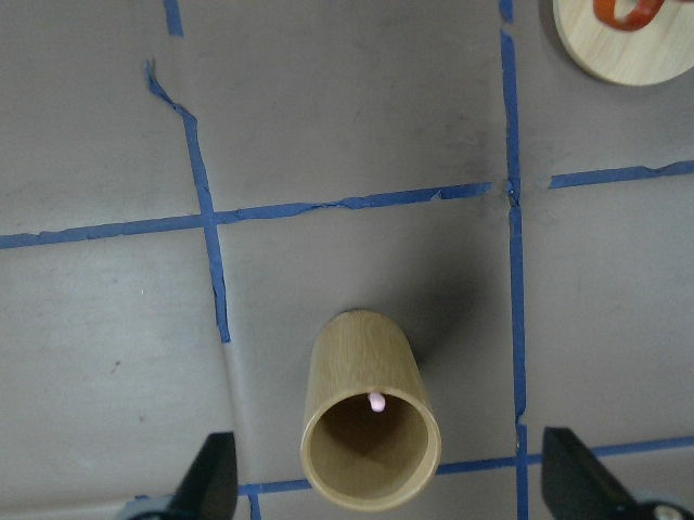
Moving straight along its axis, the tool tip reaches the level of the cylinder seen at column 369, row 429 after 206 millimeters.
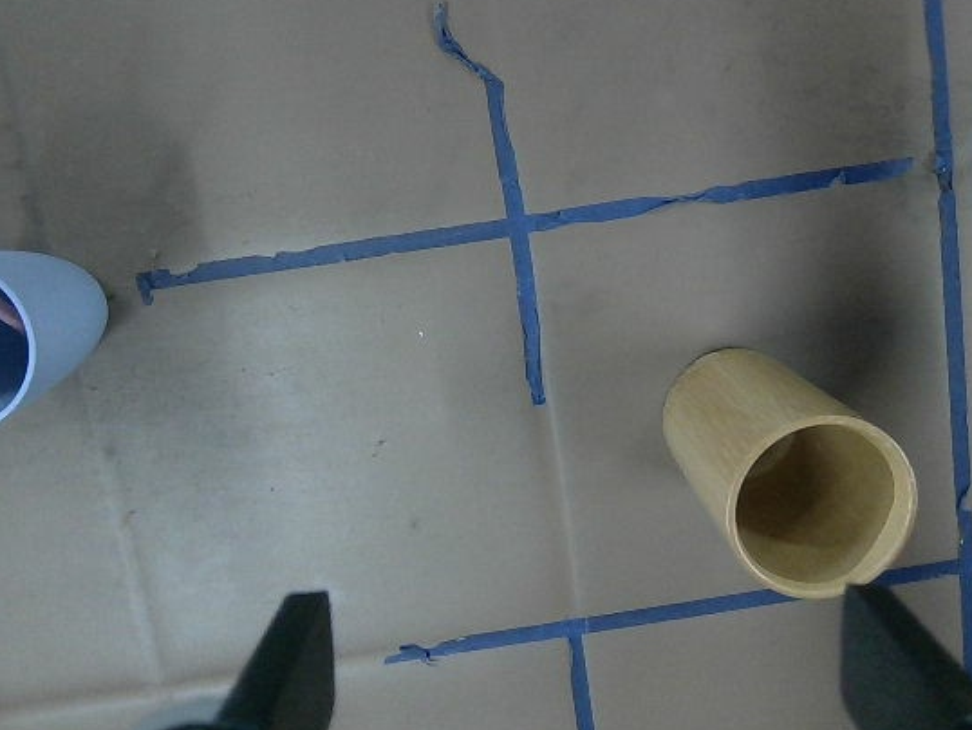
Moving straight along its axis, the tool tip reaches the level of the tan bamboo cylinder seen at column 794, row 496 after 271 millimeters.
